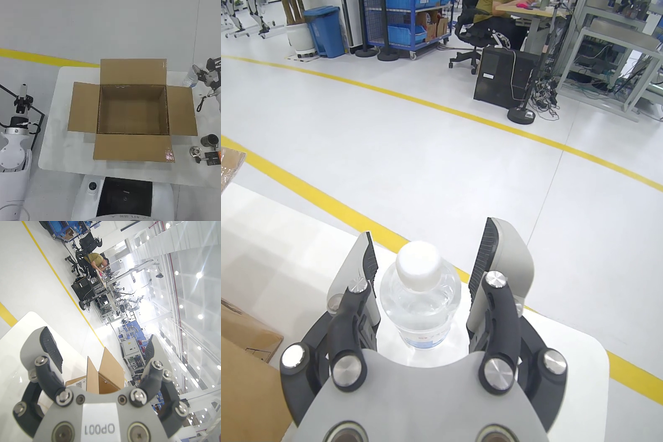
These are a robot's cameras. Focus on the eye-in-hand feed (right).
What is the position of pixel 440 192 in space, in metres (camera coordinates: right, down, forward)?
(-0.014, -0.163, 1.337)

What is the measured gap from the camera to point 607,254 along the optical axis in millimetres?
1178

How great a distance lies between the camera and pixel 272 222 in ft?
1.14

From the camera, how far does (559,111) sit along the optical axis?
228.4 centimetres

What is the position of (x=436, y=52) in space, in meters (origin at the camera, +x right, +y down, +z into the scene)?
(-0.079, -2.812, 3.314)

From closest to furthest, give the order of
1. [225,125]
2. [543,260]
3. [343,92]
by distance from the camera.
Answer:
[543,260]
[225,125]
[343,92]

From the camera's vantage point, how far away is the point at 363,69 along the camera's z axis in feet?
8.47

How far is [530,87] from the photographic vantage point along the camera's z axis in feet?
6.49

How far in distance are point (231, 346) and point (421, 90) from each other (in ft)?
8.81

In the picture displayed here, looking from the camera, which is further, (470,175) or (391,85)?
(391,85)

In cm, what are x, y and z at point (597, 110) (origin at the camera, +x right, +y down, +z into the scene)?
(185.4, -130.2, 243.2)

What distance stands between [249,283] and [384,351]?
235 millimetres

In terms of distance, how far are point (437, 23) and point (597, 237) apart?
4.05 m

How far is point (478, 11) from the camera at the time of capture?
239.3 cm

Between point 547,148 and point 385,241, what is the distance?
159.0cm

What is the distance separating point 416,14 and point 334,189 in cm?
315.0

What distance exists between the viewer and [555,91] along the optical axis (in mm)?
2543

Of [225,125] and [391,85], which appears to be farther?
[391,85]

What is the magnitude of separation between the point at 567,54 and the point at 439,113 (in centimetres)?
197.7

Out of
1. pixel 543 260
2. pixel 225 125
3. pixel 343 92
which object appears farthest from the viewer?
pixel 343 92

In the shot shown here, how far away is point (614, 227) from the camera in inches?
51.49

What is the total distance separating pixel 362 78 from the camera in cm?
238.5
